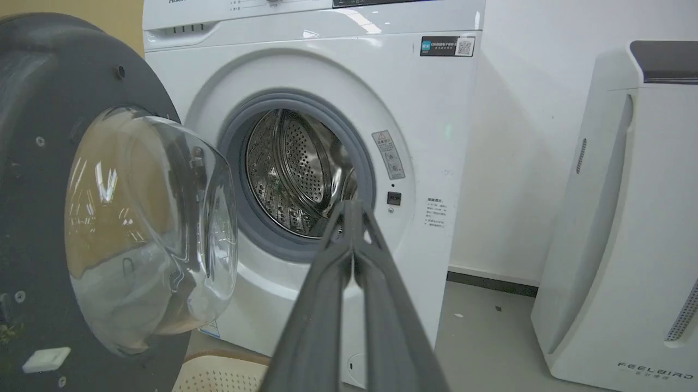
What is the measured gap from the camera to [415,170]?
402 mm

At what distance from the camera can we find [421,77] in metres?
0.364

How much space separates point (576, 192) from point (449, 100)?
0.457 metres

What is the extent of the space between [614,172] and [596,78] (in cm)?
21.5

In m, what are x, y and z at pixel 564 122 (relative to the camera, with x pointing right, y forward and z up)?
(0.599, 0.728, 0.194)

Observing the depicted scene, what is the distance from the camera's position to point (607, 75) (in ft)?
1.648

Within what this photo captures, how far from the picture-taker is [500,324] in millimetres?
799

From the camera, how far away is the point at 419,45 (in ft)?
1.169

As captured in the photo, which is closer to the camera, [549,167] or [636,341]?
[636,341]

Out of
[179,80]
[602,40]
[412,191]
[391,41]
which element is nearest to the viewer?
[391,41]

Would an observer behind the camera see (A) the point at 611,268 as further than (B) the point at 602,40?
No

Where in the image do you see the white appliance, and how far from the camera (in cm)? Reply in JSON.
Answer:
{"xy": [600, 218], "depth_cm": 50.8}

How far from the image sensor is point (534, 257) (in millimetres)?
861

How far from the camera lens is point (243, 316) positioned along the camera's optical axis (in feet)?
2.094

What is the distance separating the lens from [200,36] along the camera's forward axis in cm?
46.7

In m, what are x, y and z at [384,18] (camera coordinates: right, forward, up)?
(0.050, 0.364, 0.237)

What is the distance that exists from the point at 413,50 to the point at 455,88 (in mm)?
76

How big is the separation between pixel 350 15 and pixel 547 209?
800mm
